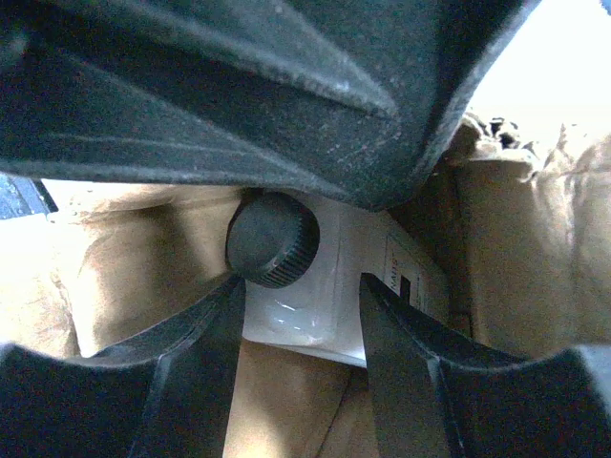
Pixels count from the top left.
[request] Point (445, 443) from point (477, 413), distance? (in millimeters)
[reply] Approx. 14 millimeters.
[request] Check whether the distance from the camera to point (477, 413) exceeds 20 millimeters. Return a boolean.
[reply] True
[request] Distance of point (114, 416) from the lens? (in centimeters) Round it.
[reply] Approx. 5 centimeters.
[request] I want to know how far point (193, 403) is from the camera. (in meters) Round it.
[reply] Approx. 0.08 meters.
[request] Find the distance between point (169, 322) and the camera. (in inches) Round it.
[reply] Approx. 4 inches.
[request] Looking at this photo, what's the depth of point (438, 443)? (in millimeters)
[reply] Approx. 65 millimeters.
